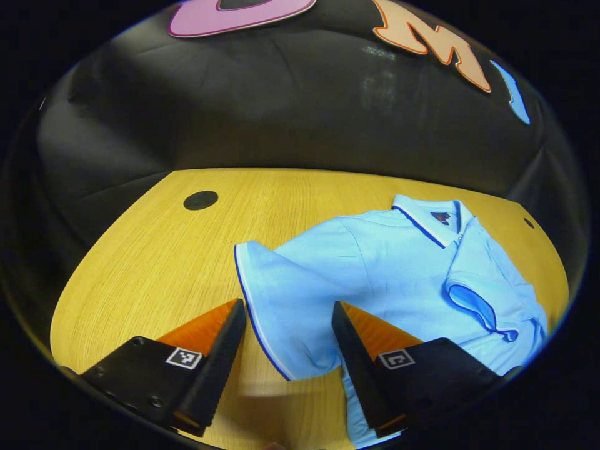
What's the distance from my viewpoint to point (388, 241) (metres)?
0.213 m

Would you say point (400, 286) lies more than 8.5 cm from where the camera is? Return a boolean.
true

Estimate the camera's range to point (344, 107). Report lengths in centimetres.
27.0 cm

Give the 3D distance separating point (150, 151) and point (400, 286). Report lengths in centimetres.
48.5 cm

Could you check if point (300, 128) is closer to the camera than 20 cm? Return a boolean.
false

